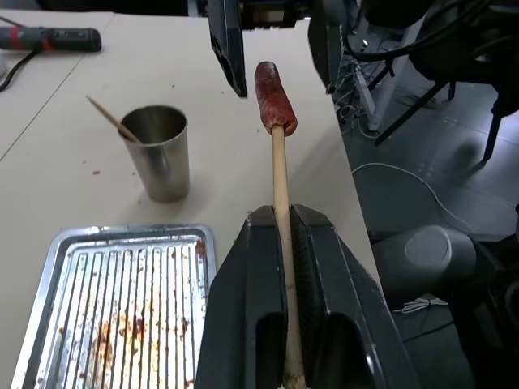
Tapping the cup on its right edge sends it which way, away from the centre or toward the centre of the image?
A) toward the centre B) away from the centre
B
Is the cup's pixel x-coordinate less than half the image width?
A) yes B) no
A
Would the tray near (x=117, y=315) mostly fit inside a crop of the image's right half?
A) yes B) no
B
